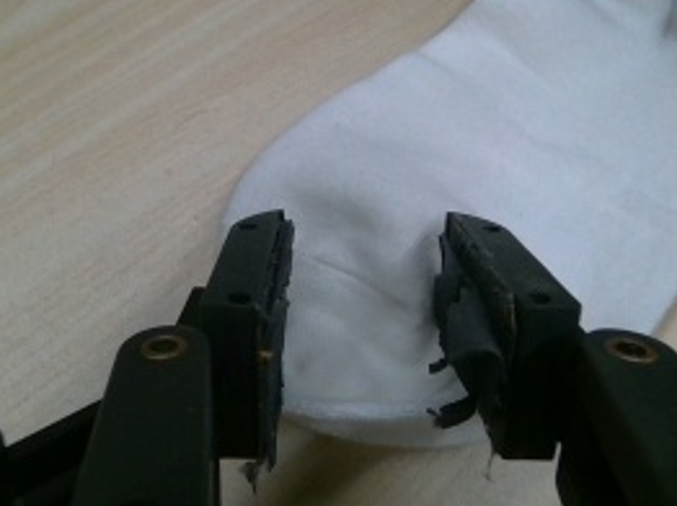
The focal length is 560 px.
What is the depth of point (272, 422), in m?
0.077
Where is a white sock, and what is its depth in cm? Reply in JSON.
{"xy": [567, 122], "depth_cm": 13.7}
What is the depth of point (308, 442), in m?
0.101
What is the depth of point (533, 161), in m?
0.127
